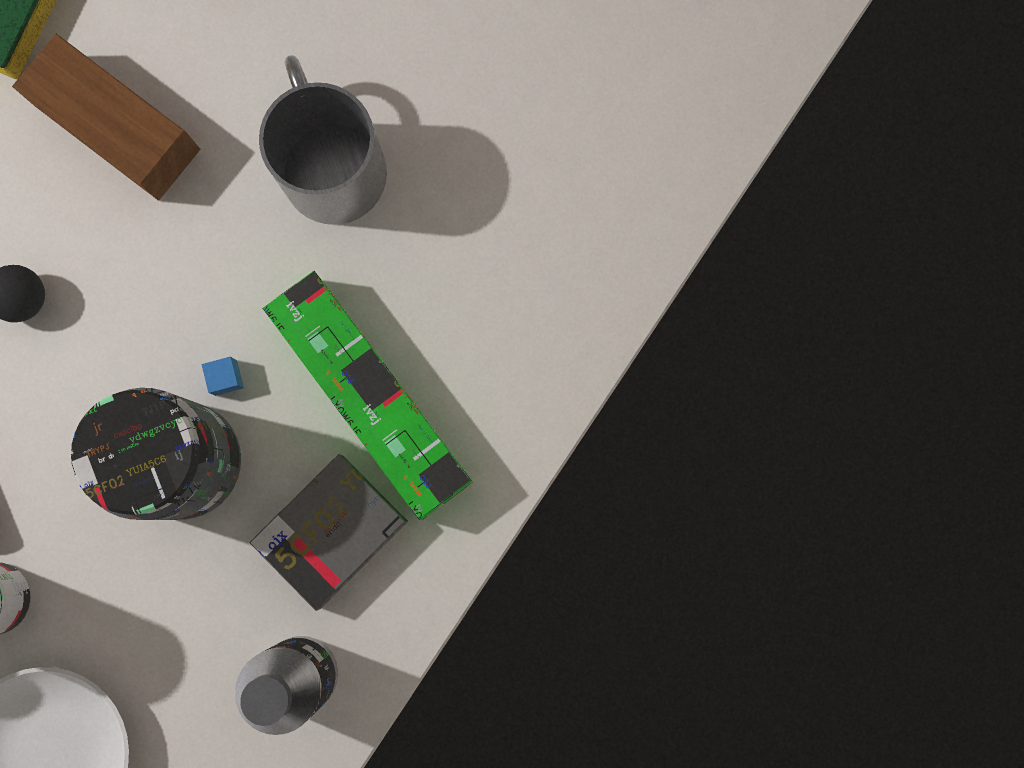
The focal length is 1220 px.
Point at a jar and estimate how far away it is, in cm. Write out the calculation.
Pixel: (155, 456)
Edges: (156, 389), (156, 519)
Apparent size = 519 - 389 = 130 px
Real size ≈ 8.6 cm
Depth = focal length × real size / apparent size = 1220 × 8.6 / 130 = 80.7 cm
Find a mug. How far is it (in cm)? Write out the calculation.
Pixel: (322, 150)
Edges: (266, 113), (383, 190)
Apparent size = √((383 - 266)² + (190 - 113)²) = 140 px
Real size ≈ 10.4 cm
Depth = focal length × real size / apparent size = 1220 × 10.4 / 140 = 90.6 cm
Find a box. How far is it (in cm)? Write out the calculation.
Pixel: (328, 532)
Edges: (283, 577), (373, 486)
Apparent size = √((373 - 283)² + (577 - 486)²) = 128 px
Real size ≈ 9.1 cm
Depth = focal length × real size / apparent size = 1220 × 9.1 / 128 = 86.7 cm
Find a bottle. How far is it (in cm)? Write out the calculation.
Pixel: (286, 685)
Edges: (257, 655), (314, 712)
Apparent size = √((314 - 257)² + (712 - 655)²) = 81 px
Real size ≈ 5.3 cm
Depth = focal length × real size / apparent size = 1220 × 5.3 / 81 = 79.8 cm
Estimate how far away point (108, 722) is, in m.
0.882
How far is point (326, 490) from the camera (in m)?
0.885
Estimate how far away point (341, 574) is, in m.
0.879
